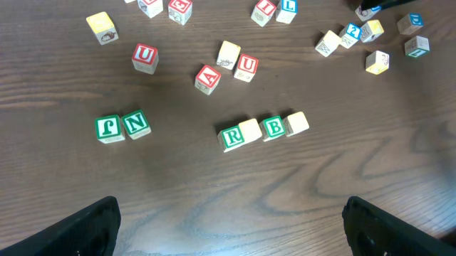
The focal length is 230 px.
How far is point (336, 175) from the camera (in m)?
0.39
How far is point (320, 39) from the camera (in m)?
0.46
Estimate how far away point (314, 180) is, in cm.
38.3
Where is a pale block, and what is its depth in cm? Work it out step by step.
Position in the image: (144, 59)
Opposite edges: (141, 71), (149, 46)
Apparent span = √((149 − 141)² + (71 − 46)²) = 26 px
Actual span ≈ 4.0 cm
Distance from the camera = focal length × actual span ÷ apparent span = 230 × 4.0 ÷ 26 = 35.4 cm
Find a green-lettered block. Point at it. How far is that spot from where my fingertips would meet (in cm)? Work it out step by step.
Where the fingertips would meet: pixel (227, 210), depth ≈ 9.5 cm
Green-lettered block: pixel (135, 123), depth ≈ 31.6 cm
Forward = object depth − fingertip depth = 31.6 − 9.5 = 22.1 cm
Right of the fingertips ≈ -12.8 cm
Down from the fingertips ≈ -4.0 cm
Total distance = √(forward² + right² + down²) = √(22.1² + (-12.8)² + (-4.0)²) = 25.9 cm
